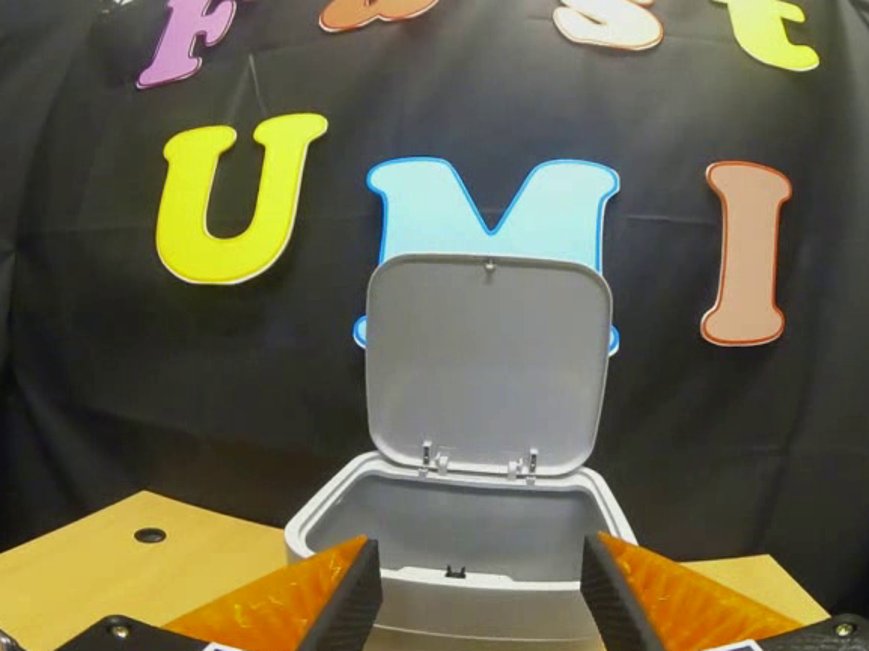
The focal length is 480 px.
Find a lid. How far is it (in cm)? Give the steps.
Position in the image: (485, 351)
Edges: (366, 356), (605, 372)
Apparent span = sqrt((605 - 366)^2 + (372 - 356)^2) = 240 px
True span: about 19.3 cm
Distance = focal length * true span / apparent span = 480 * 19.3 / 240 = 38.6 cm
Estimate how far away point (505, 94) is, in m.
0.60
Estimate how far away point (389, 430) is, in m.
0.40
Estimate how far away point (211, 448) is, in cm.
67.1
